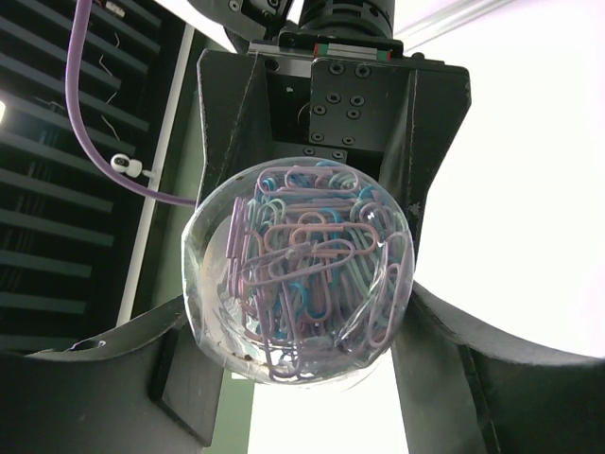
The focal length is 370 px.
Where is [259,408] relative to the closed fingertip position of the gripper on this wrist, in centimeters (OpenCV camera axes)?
(-9.3, 32.7, 55.5)

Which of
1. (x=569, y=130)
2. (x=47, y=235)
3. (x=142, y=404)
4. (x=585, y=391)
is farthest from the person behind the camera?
(x=47, y=235)

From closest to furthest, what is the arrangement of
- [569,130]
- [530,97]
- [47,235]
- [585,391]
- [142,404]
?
[585,391] → [142,404] → [569,130] → [530,97] → [47,235]

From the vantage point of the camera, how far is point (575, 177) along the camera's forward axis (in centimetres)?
50.7

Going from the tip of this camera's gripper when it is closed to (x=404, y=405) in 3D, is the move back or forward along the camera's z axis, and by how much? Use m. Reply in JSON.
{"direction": "back", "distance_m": 0.032}

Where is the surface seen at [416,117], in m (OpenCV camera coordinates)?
(0.038, -0.038, 0.128)

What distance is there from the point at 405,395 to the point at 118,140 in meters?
2.05

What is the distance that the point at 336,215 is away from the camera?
9.6cm

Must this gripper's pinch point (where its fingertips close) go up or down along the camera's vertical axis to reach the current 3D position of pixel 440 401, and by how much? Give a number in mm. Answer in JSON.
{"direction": "down", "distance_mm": 20}

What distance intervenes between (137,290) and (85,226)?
38.3 centimetres

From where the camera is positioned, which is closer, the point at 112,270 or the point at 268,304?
the point at 268,304

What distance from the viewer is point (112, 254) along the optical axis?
5.709ft

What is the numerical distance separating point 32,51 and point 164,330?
2070 millimetres

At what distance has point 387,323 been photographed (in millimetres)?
91

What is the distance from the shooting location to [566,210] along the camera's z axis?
50.5 centimetres

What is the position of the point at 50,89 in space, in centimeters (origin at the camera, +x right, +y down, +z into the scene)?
(-113.9, -61.3, 162.0)

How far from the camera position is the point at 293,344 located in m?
0.09

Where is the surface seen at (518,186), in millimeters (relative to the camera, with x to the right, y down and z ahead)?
(316, -61, 548)

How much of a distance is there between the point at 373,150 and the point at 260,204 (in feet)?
0.29

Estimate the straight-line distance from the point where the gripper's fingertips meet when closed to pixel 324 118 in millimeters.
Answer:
69

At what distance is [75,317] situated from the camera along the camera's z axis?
1667 mm

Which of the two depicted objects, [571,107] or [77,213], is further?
[77,213]

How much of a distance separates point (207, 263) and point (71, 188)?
1.93m

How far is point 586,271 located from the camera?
0.47m

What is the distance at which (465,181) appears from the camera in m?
0.59

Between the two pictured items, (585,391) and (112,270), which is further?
(112,270)

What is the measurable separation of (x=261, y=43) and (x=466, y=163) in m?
0.52
